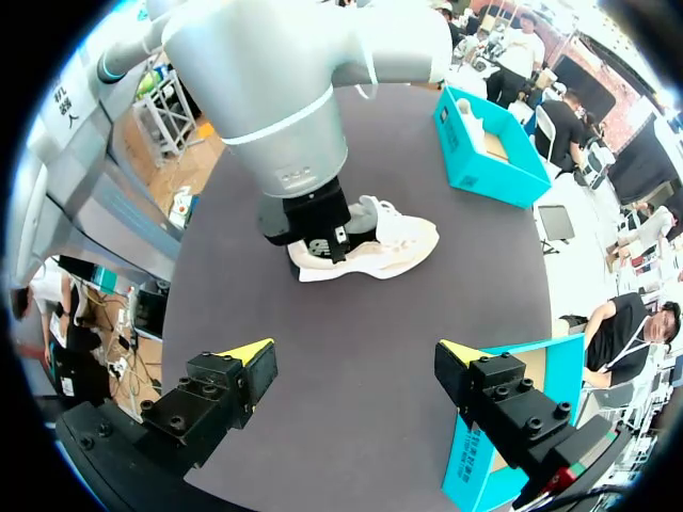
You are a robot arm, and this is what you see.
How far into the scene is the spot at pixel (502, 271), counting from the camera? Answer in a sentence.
It's roughly 47.4 cm from the lens.
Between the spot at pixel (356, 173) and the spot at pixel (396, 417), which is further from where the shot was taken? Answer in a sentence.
The spot at pixel (356, 173) is more distant.
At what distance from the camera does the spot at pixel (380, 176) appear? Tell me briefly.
Roughly 51.9 cm from the viewpoint.
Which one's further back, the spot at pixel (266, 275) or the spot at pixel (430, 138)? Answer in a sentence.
The spot at pixel (430, 138) is more distant.
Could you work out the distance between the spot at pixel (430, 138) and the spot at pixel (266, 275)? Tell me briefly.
Looks like 61.1 cm.
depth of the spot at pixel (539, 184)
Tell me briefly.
Around 44.0 cm.
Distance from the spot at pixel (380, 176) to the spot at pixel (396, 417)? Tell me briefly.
About 53.3 cm, straight-line.
